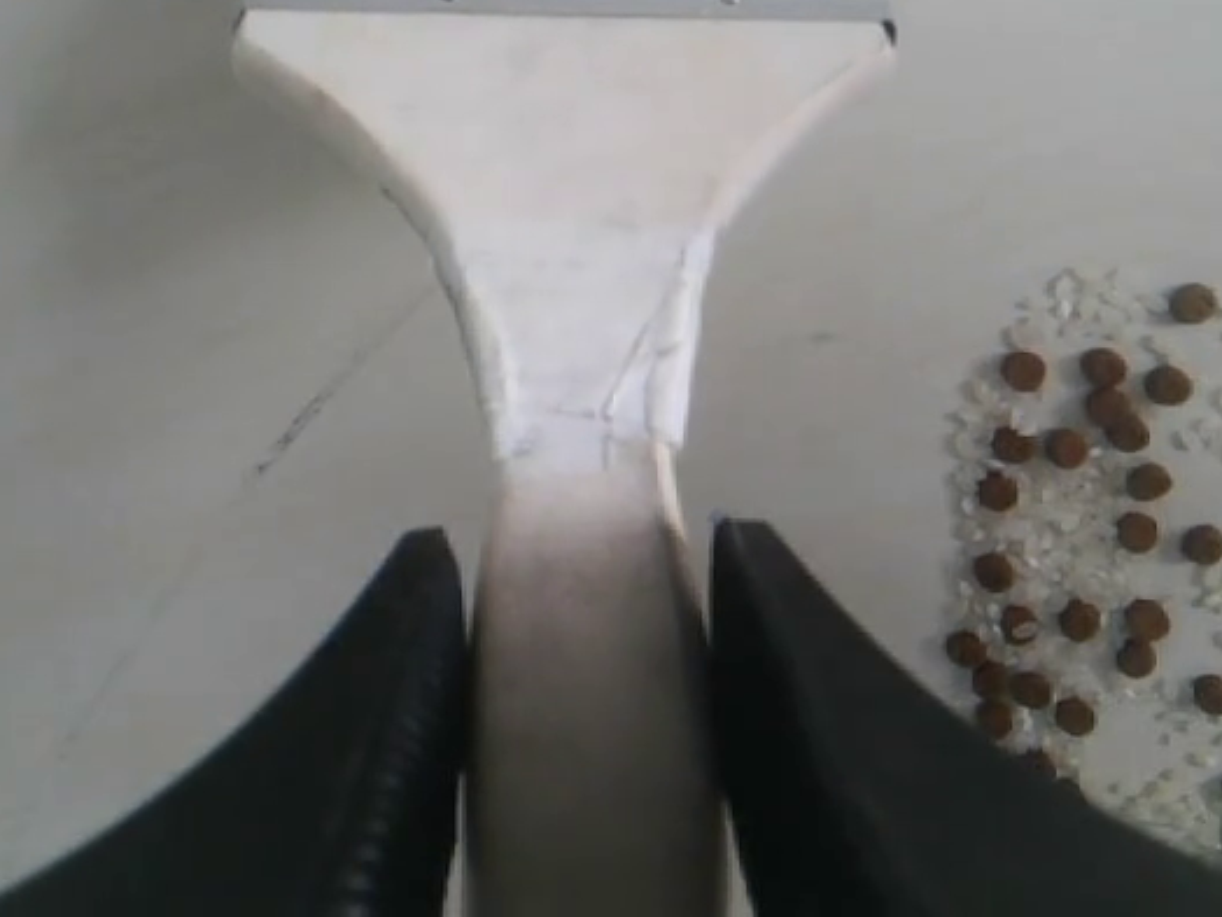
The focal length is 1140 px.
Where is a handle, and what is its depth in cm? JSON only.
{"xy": [593, 801], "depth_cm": 9.1}
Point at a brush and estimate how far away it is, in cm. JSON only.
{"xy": [563, 17], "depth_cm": 11.1}
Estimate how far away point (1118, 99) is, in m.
0.21
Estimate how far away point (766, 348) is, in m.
0.23
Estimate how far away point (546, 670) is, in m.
0.10
